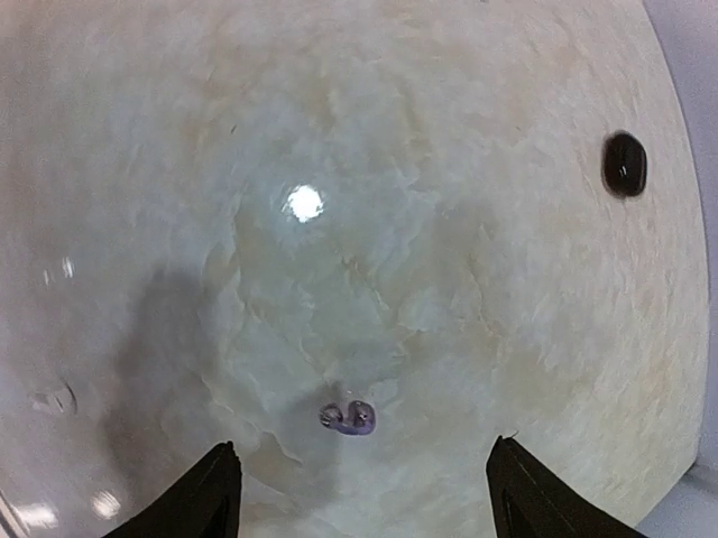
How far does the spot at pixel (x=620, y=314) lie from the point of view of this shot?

11 inches.

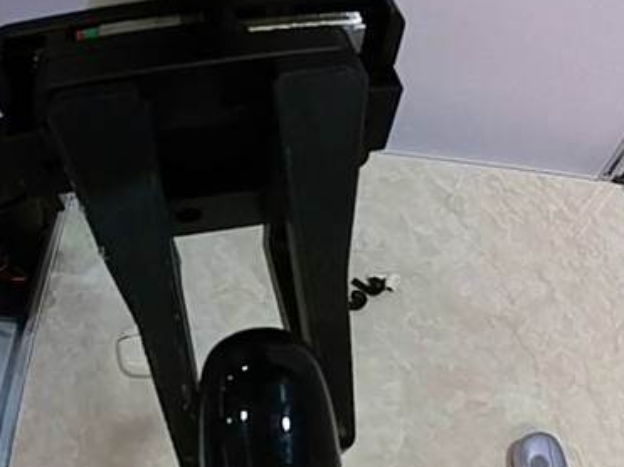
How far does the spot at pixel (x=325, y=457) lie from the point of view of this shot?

3 inches.

